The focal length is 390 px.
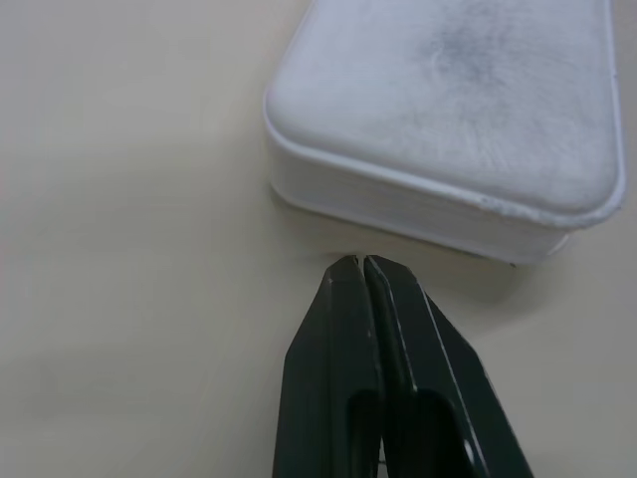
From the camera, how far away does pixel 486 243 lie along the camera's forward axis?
0.094 metres

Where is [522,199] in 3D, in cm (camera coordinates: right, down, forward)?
(4.1, -0.8, 7.8)

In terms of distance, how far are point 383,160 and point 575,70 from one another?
0.053 m

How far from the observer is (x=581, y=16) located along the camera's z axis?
9.9 cm

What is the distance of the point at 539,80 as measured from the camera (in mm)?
89

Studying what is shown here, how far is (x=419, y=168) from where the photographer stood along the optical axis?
0.081 m

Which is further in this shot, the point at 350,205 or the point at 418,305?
the point at 350,205

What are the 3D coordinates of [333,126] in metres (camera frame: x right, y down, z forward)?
(0.003, -0.024, 0.083)

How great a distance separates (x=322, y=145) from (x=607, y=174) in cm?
6.0

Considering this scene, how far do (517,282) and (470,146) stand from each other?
43 mm

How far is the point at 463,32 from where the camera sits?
9.5cm

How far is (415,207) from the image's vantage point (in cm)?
9.0

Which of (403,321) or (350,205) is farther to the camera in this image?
(350,205)

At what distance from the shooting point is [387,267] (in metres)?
0.077

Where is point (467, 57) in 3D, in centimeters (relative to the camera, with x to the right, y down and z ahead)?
(3.5, -4.3, 9.2)

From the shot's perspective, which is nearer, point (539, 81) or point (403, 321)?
point (403, 321)

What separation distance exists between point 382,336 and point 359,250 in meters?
0.042

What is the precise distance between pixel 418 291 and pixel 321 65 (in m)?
0.056

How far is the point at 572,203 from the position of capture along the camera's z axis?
78mm

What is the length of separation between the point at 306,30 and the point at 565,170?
69 millimetres

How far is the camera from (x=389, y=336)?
63mm
